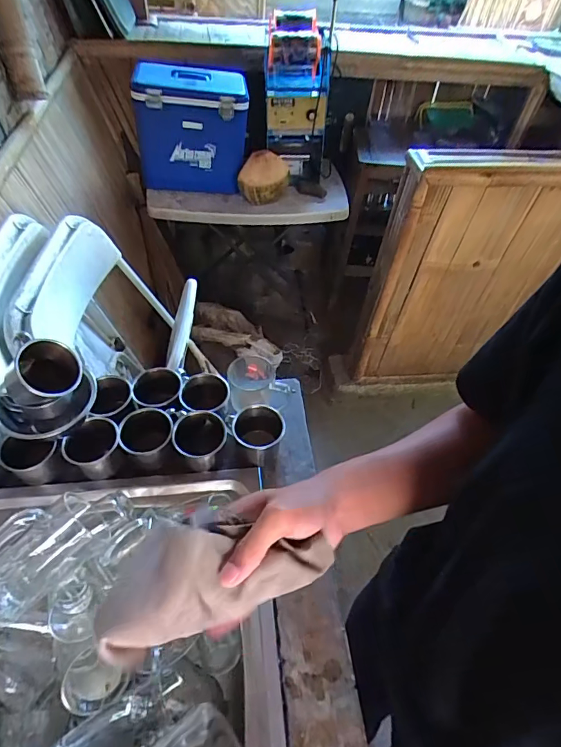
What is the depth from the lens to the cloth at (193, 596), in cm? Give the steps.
Edges: (95, 635), (325, 539)
Real size parallel to the image plane: about 19.4 cm
Size in the image = sqrt((325 - 95)^2 + (635 - 539)^2) = 249 px
Focal length: about 440 px
Depth = focal length * real size / size in the image = 440 * 19.4 / 249 = 34.3 cm
